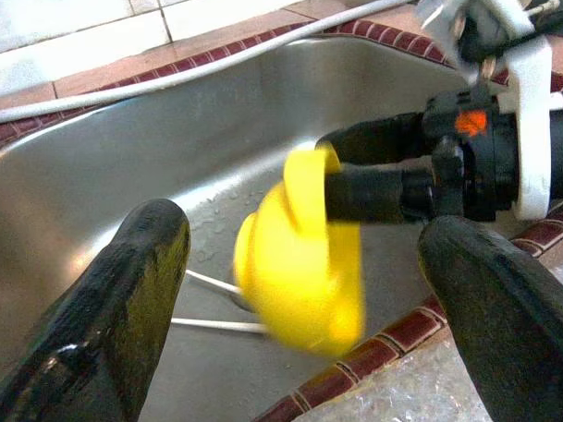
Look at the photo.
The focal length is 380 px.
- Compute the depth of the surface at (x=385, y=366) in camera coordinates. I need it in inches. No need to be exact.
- 4 in
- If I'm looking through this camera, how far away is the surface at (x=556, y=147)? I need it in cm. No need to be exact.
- 14 cm
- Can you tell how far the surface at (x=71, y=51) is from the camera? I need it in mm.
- 371 mm
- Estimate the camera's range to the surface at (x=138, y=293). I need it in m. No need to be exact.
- 0.07 m
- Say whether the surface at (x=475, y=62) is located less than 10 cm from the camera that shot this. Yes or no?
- no
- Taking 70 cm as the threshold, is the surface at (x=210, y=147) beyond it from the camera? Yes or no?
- no
